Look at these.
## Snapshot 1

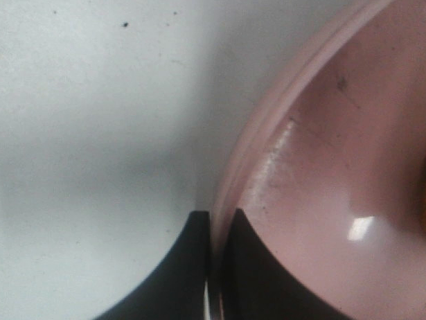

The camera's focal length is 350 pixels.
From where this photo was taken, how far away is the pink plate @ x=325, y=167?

roughly 12.1 cm

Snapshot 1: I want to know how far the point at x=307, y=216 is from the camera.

roughly 12.9 cm

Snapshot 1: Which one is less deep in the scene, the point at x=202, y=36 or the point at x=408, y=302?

the point at x=202, y=36

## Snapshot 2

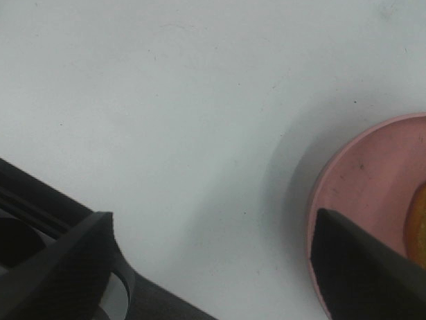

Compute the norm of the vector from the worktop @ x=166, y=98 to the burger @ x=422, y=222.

roughly 22.5 cm

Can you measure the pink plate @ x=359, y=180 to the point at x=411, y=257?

roughly 7.1 cm

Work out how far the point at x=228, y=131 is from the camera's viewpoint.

roughly 28.8 cm

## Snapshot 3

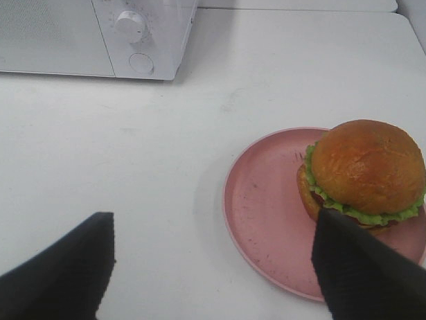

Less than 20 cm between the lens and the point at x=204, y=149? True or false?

false

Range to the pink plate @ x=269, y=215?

roughly 38.7 cm

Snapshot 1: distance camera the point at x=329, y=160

roughly 12.0 cm

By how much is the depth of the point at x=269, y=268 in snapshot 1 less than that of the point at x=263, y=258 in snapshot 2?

20.8 cm

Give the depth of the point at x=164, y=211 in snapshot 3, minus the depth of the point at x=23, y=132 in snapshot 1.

29.6 cm

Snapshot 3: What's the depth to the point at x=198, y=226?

roughly 38.8 cm

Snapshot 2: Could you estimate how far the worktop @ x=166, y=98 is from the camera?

roughly 28.3 cm

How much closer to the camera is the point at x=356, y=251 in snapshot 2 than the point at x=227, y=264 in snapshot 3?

27.0 cm

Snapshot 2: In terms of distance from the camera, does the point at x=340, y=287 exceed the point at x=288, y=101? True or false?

false

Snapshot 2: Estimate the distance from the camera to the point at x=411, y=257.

roughly 28.4 cm

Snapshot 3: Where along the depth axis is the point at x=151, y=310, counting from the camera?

roughly 33.8 cm

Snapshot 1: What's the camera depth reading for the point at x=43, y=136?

roughly 10.8 cm

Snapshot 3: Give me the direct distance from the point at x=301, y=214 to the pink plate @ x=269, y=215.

roughly 3.4 cm

